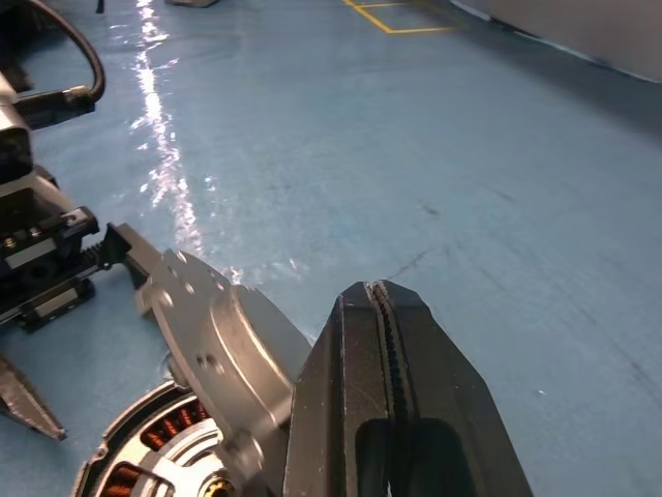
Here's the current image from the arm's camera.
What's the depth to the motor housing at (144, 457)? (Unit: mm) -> 143 millimetres
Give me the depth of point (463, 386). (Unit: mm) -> 66 millimetres
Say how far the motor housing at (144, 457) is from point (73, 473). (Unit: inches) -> 1.7 inches
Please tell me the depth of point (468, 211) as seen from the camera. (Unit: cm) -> 28.1 centimetres
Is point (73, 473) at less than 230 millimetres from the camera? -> yes
